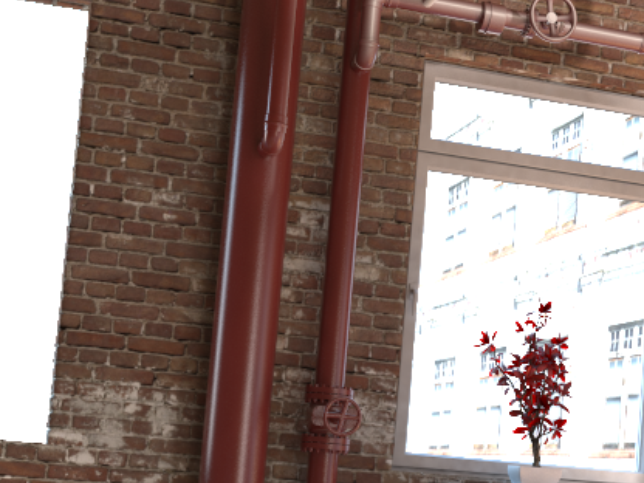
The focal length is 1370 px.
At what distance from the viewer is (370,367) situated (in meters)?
5.75

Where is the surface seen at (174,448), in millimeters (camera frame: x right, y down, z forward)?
(-593, 835, 5504)

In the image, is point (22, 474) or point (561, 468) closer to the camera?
point (22, 474)

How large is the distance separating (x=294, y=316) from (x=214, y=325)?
0.43m

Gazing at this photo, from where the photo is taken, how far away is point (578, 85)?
627cm

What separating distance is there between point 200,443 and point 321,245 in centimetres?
97

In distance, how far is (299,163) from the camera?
581 cm

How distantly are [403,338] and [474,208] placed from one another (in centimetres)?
68

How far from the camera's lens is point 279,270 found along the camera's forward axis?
545 cm

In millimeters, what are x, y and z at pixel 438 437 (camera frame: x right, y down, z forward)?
(510, 850, 5870)

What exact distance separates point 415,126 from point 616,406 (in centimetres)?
156

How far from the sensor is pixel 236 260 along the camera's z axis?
5.39 m

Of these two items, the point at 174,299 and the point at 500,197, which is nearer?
the point at 174,299

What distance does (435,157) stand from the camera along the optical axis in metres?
6.03

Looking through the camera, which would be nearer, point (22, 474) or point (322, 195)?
point (22, 474)

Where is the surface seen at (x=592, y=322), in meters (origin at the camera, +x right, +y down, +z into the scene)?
(1.22, 0.37, 6.12)

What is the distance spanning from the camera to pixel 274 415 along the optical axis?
18.5ft

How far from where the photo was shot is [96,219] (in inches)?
219

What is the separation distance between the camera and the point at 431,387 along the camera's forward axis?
5.90m

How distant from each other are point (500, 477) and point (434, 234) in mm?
1111

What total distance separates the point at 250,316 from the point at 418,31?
1.54 metres
